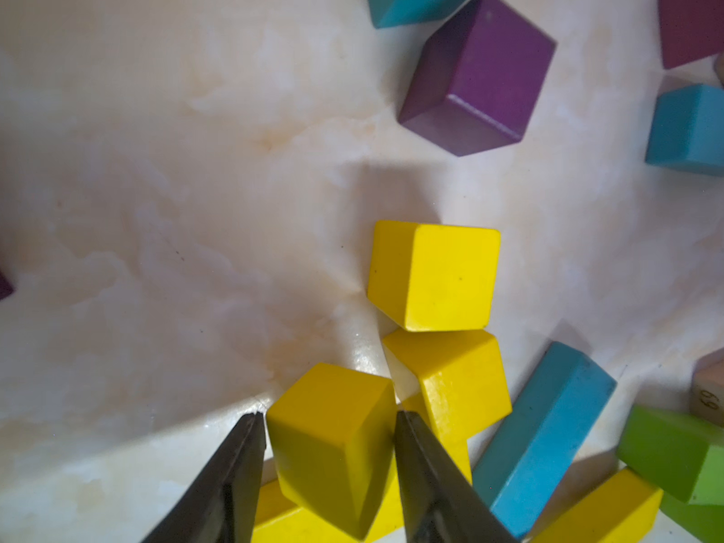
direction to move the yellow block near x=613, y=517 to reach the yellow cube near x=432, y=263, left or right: left
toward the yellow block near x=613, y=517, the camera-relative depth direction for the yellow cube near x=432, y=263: farther
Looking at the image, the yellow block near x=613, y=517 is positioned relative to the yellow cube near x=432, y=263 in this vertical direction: down.
